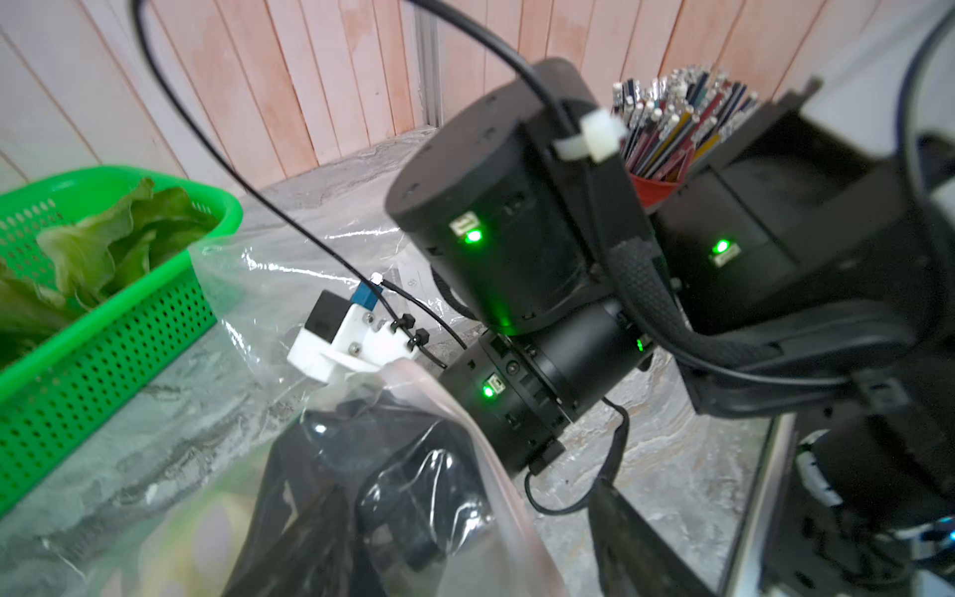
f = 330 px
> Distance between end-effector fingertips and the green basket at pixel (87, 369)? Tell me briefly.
The fingertips are 12.7 inches from the green basket.
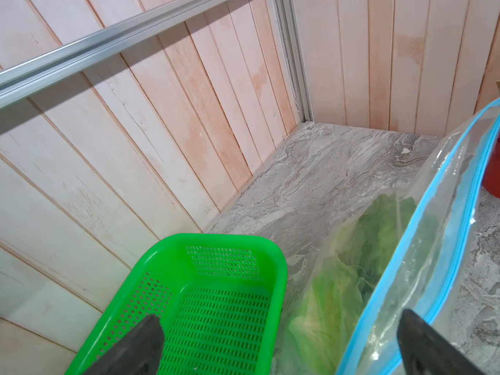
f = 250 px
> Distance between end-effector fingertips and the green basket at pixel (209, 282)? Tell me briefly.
The fingertips are 15.6 inches from the green basket.
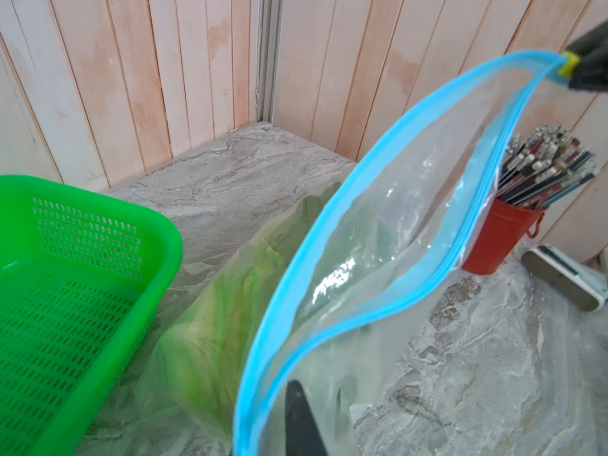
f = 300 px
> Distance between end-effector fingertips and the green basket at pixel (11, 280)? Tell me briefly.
The fingertips are 15.6 inches from the green basket.
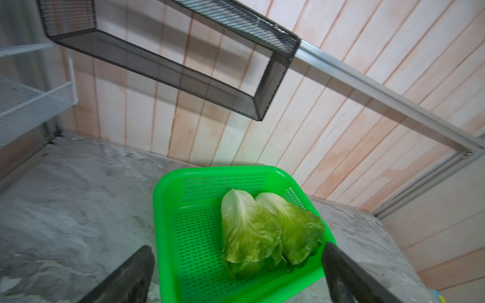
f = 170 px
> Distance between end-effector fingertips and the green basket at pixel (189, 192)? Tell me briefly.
The fingertips are 12.1 inches from the green basket.
